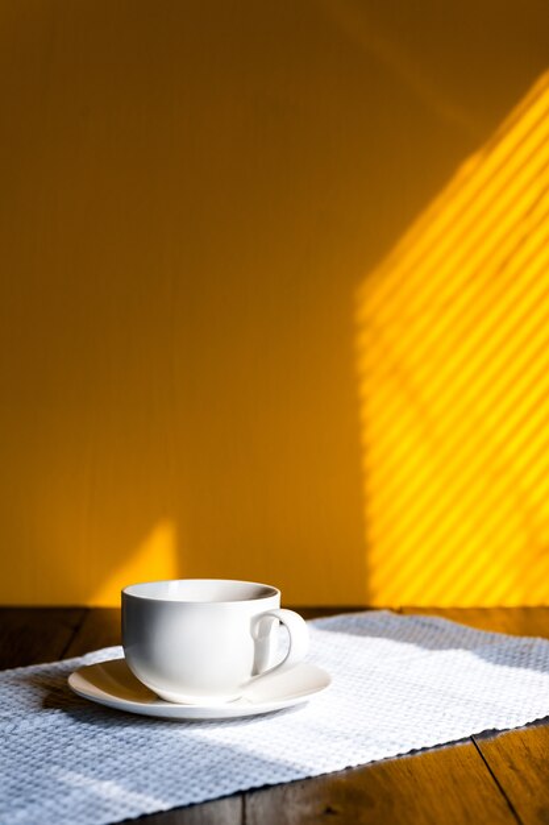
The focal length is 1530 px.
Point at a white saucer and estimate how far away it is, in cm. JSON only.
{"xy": [148, 703], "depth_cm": 88.2}
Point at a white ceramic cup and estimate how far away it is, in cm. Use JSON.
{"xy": [206, 637], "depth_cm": 86.0}
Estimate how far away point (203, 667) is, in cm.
86.1
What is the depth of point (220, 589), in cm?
93.5
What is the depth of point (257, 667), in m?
0.879
